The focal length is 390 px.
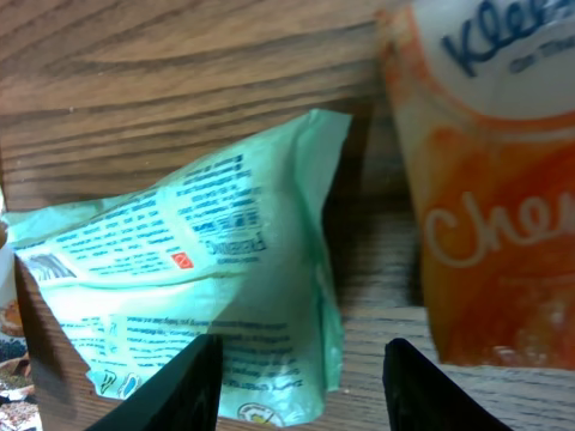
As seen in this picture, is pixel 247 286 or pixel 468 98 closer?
pixel 468 98

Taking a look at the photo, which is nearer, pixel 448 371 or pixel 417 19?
pixel 417 19

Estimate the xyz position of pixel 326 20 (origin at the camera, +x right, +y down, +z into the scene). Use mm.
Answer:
(10, -47, 93)

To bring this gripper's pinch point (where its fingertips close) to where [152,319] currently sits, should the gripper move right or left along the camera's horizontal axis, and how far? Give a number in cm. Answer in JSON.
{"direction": "left", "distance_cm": 4.2}

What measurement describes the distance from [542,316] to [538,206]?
21mm

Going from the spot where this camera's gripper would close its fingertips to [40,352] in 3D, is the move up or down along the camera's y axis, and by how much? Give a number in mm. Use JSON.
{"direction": "down", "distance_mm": 32}

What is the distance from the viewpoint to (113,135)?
130 millimetres

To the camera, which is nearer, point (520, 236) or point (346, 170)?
point (520, 236)

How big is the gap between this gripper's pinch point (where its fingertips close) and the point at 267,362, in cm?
0.9

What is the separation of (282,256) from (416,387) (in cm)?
3.9

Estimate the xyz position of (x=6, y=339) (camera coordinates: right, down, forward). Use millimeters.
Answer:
(-120, 53, 171)

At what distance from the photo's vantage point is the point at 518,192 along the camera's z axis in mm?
61

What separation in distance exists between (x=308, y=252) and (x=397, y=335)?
45 millimetres

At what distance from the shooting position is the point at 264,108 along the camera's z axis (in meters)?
0.106

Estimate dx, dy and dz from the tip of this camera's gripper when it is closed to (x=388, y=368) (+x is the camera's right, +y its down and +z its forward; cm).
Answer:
(2.0, 0.2, -0.4)

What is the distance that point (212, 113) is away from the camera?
11.3 centimetres

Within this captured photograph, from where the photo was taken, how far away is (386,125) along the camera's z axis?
95 millimetres

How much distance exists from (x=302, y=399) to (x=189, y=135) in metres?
0.080

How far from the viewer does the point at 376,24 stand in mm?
89

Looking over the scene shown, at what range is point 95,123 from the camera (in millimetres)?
132

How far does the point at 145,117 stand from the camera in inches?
4.83

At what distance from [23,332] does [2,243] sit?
40 millimetres

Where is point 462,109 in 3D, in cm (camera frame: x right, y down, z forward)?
(2.9, -1.7, 6.1)

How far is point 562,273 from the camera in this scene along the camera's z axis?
6.3cm

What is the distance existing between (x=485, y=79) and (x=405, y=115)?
0.55 inches
